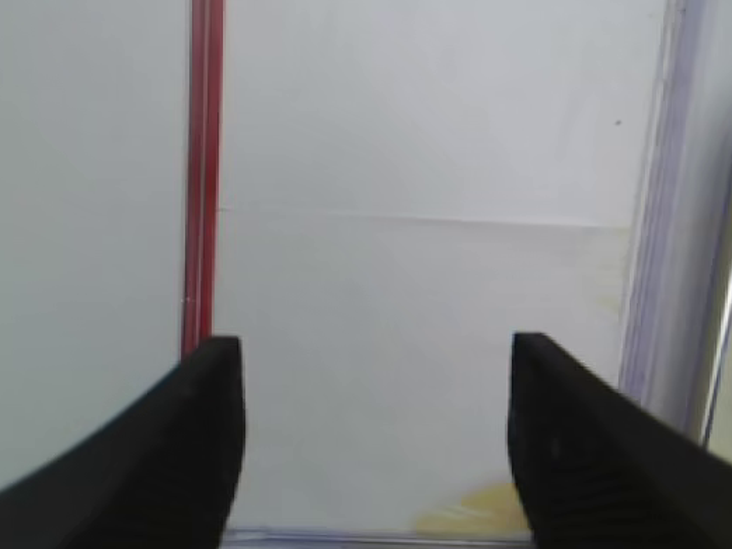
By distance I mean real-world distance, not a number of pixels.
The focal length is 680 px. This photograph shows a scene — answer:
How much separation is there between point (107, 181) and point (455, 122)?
123mm

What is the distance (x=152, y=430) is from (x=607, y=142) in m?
0.20

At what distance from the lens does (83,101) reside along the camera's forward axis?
0.23 metres

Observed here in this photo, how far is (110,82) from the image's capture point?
0.759ft

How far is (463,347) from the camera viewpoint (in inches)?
10.25

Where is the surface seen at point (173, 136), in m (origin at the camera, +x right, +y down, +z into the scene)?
(-0.067, -0.048, 0.237)

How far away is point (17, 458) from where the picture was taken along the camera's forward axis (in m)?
0.27

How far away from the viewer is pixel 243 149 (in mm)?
238

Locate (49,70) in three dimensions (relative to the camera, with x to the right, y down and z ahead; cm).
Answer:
(-10.6, -6.9, 23.0)

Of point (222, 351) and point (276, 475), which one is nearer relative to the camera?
point (222, 351)

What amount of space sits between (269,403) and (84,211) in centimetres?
9.7

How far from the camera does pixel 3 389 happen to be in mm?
260

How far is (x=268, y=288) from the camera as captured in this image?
0.25 m

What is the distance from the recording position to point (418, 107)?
23.6 centimetres

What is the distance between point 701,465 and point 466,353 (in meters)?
0.18

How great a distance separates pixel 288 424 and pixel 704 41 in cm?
20.3

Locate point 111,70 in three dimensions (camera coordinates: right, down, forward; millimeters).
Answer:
(-86, -69, 230)

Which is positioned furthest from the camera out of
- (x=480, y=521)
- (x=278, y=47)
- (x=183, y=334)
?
(x=480, y=521)

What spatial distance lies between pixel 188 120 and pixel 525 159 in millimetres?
119

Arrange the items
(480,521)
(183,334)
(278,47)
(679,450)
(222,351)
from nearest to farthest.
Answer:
(679,450)
(222,351)
(278,47)
(183,334)
(480,521)

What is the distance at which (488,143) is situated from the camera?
240 mm

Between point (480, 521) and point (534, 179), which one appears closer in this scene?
point (534, 179)

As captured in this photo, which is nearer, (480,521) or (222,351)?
(222,351)
